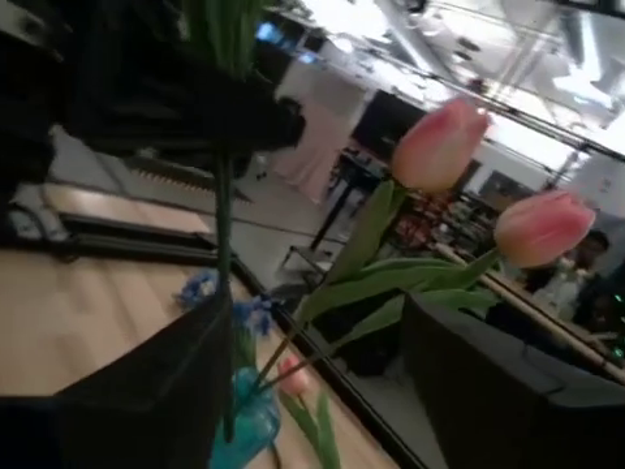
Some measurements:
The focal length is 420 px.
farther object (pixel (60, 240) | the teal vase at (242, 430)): pixel (60, 240)
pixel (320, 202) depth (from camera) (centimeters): 506.0
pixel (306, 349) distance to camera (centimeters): 59.1
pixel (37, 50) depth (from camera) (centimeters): 13.5
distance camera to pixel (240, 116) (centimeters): 14.5
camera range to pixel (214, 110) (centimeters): 14.3
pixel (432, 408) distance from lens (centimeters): 9.2
